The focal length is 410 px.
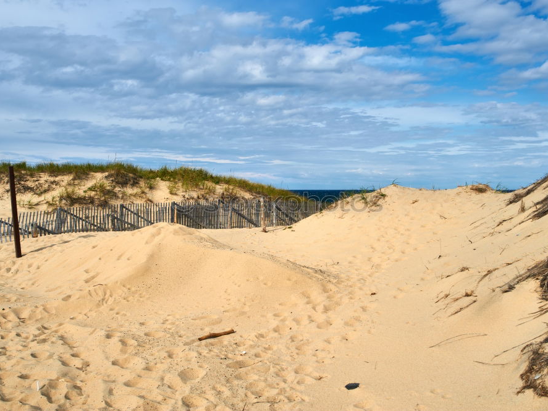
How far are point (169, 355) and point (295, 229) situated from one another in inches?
348

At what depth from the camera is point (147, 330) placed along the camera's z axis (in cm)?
513

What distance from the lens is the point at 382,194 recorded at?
13.0 metres

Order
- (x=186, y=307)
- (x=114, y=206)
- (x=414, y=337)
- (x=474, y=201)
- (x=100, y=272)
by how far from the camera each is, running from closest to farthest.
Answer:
(x=414, y=337) < (x=186, y=307) < (x=100, y=272) < (x=474, y=201) < (x=114, y=206)

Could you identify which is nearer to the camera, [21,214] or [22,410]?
[22,410]

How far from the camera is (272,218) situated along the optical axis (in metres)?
16.9

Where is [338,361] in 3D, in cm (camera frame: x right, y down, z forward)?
(65, 158, 415)

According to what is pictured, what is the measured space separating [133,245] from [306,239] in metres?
5.27

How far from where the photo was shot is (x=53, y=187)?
66.8 feet

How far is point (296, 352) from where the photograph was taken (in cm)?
446

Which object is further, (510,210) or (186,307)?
(510,210)

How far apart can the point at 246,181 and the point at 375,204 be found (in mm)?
14033

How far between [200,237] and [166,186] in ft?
47.2

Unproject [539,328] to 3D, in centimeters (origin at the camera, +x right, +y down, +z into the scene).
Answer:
(214, 100, 330)

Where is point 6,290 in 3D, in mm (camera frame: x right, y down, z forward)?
(-4835, 1531, 7458)

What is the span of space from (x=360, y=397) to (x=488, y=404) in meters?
0.95

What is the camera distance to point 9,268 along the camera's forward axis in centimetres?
939

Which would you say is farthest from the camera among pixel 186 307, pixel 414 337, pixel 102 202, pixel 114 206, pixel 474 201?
pixel 102 202

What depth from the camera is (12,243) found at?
1167cm

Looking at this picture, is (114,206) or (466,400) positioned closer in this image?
(466,400)

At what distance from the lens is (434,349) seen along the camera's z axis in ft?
13.1

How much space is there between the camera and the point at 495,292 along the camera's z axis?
14.3ft

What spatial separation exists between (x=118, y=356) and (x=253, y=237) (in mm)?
8446
